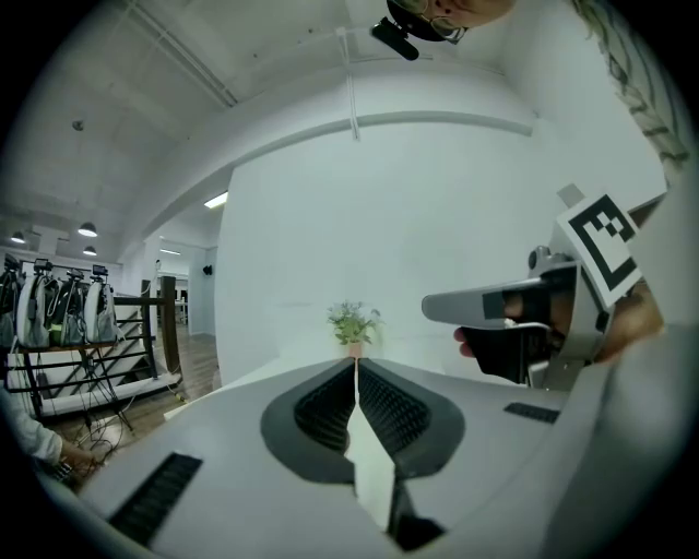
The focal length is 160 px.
Prompt: How far is point (410,194) to the potted plant seen at (352,324)?
A: 303 cm
B: 30 cm
C: 65 cm
D: 141 cm
Response: C

Prompt: How far is point (413,348) to point (295,202)?
A: 96 cm
B: 44 cm
C: 20 cm
D: 210 cm
Response: A

Prompt: How far is point (486,157) to point (351,287)?
A: 66 cm
B: 106 cm
Response: B

